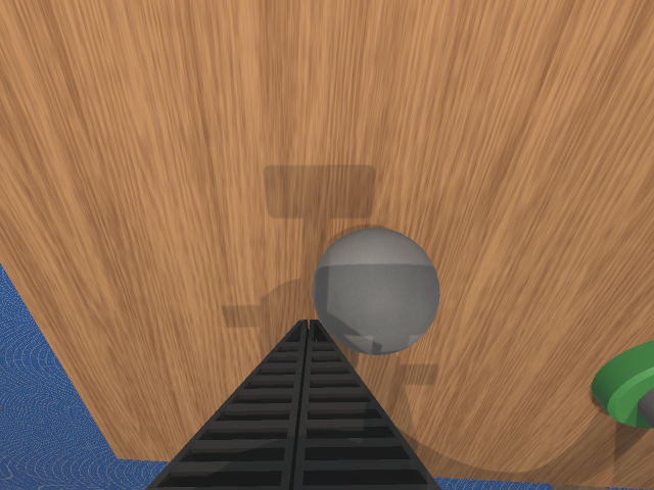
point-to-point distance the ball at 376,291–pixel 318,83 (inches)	4.0
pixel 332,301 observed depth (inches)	5.2
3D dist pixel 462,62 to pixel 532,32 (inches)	1.2
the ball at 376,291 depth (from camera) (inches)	4.9
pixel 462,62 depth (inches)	5.2
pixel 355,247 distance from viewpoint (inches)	5.4
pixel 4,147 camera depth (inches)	6.1
